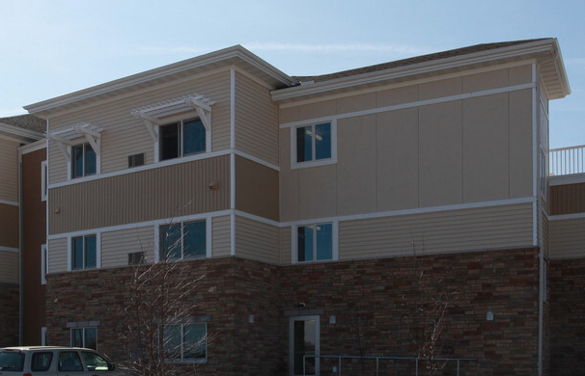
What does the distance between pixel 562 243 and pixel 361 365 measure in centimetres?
756

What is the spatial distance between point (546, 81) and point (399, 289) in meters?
7.63

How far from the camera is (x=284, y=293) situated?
82.9 feet

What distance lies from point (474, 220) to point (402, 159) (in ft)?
8.96

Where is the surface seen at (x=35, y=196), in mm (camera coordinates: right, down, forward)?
(-10203, 307, 31327)

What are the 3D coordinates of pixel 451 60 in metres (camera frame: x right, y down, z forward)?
(4.29, -3.49, 23.23)

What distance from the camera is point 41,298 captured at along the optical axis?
30566mm

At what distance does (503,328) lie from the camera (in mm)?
21982

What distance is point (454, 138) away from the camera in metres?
23.5

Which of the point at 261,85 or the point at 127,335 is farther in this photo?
the point at 261,85

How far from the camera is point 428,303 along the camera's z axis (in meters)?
22.1

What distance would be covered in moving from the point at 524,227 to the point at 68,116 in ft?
50.3

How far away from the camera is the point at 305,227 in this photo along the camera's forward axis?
25410mm

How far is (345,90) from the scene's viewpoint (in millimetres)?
24953

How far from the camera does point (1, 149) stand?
31561 millimetres

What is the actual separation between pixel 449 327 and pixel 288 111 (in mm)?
8370

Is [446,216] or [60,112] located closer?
[446,216]

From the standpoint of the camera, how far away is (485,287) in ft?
73.4

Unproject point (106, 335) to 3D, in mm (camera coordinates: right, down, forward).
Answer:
(-5928, 4713, 25327)

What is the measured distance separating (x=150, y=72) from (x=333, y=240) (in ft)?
25.2
